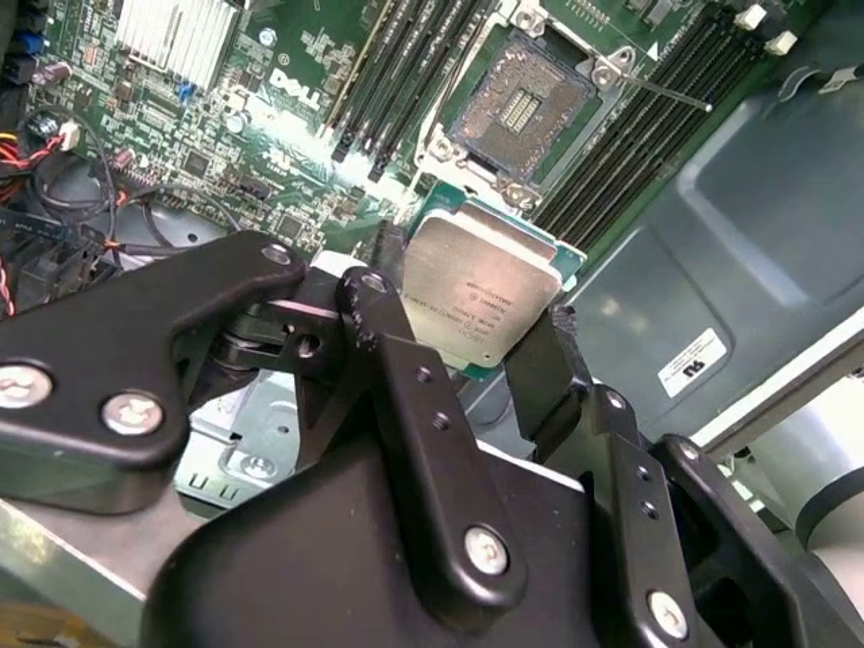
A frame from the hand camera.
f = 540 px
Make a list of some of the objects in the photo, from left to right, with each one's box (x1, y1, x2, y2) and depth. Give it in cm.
1. green motherboard: [32, 0, 815, 255], 27.3 cm
2. silver heatsink: [116, 0, 239, 90], 24.4 cm
3. black RAM slot: [327, 0, 408, 127], 24.8 cm
4. black RAM slot: [332, 0, 421, 161], 25.9 cm
5. black RAM slot: [363, 0, 452, 153], 24.6 cm
6. black RAM slot: [370, 0, 479, 182], 24.3 cm
7. black RAM slot: [535, 4, 724, 228], 24.7 cm
8. black RAM slot: [551, 38, 741, 238], 25.6 cm

